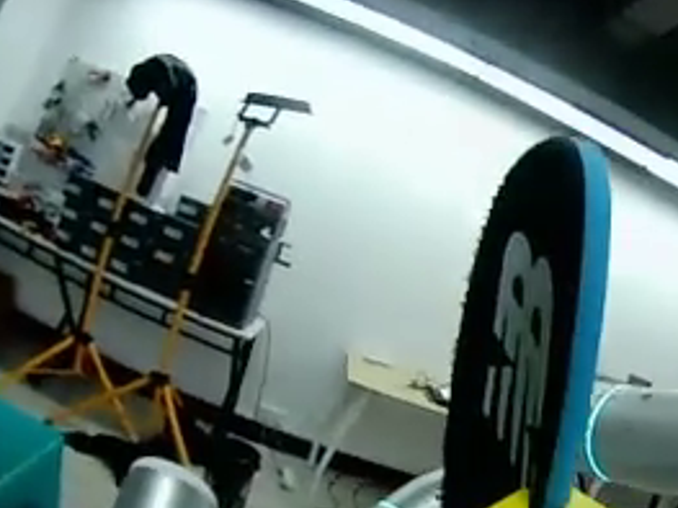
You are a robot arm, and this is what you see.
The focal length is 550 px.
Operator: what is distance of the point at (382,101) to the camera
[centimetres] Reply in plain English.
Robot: The camera sees the point at (382,101) at a depth of 321.4 centimetres.
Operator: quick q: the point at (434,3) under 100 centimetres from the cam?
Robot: no
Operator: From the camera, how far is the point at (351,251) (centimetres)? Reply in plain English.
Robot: Along the camera's viewing axis, the point at (351,251) is 317.7 centimetres out.
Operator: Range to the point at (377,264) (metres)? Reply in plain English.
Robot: The point at (377,264) has a depth from the camera of 3.172 metres.
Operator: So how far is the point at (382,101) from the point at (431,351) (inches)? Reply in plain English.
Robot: In the real scene, the point at (382,101) and the point at (431,351) are separated by 60.0 inches, point to point.
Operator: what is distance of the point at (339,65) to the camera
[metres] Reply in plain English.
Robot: The point at (339,65) has a depth from the camera of 3.243 metres.
